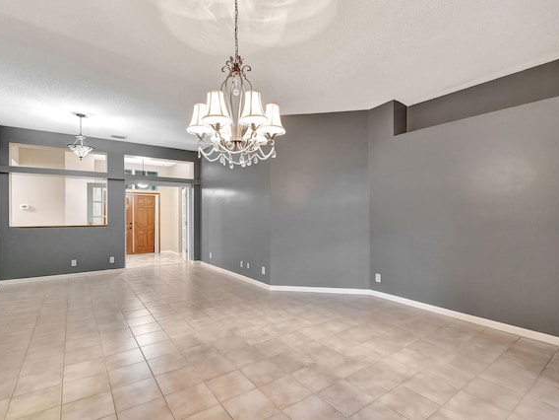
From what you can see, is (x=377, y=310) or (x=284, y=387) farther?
(x=377, y=310)

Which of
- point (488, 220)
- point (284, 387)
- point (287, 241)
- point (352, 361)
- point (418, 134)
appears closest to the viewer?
point (284, 387)

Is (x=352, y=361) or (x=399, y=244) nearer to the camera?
(x=352, y=361)

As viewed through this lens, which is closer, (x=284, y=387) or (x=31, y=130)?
(x=284, y=387)

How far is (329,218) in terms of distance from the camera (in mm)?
4711

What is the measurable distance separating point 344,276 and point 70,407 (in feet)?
12.4

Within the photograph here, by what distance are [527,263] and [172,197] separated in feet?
29.9

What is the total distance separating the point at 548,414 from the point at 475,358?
0.71 meters

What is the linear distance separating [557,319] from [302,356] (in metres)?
2.69

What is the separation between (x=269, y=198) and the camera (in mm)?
4958

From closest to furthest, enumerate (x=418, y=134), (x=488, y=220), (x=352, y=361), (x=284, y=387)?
(x=284, y=387), (x=352, y=361), (x=488, y=220), (x=418, y=134)

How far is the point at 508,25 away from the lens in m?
2.49

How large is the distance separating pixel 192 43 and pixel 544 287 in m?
4.40

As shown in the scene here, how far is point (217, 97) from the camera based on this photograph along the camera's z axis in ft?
7.51

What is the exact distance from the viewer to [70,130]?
543 cm

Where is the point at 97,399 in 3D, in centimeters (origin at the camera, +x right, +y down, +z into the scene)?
(-132, 138, 197)

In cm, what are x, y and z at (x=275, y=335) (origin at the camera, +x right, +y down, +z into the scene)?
(-5, 140, 307)

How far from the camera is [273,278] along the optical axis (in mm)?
4881

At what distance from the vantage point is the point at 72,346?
277cm

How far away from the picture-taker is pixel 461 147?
3.61 meters

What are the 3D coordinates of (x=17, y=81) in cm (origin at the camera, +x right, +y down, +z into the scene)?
(-324, -159, 331)

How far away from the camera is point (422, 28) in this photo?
2493mm

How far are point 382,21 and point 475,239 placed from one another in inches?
108
